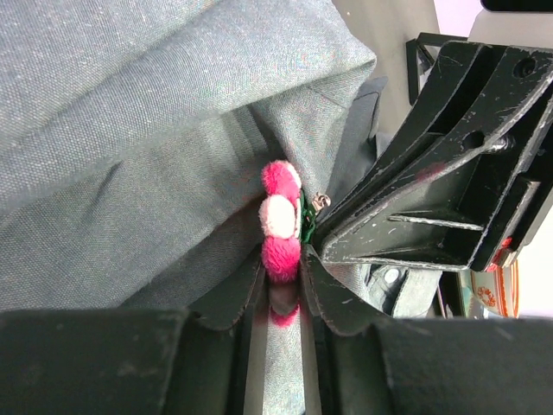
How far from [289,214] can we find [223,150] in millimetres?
39

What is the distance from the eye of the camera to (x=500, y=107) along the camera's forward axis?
0.433 feet

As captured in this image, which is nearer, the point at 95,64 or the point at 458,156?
the point at 95,64

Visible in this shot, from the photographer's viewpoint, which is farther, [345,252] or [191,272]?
[345,252]

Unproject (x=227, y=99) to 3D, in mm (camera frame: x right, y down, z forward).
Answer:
(-15, -30, 94)

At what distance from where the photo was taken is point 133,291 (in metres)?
0.100

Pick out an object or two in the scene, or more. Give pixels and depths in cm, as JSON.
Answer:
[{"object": "grey shirt", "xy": [129, 129], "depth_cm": 7.6}, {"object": "brooch", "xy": [281, 215], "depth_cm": 11.7}]

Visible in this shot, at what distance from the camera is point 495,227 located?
6.07 inches

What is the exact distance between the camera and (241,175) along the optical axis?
5.53 inches

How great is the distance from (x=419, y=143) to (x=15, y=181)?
5.78 inches

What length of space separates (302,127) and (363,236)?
52mm

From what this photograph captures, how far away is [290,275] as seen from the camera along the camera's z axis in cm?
11.8

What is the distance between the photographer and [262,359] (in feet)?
0.320

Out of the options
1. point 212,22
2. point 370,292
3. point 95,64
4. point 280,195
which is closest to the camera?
point 95,64

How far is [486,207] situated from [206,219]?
0.124 m

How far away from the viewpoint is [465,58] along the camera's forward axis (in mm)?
150

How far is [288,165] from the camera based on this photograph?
0.446ft

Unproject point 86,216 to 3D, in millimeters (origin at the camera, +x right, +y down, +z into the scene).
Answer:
(-53, 2, 92)
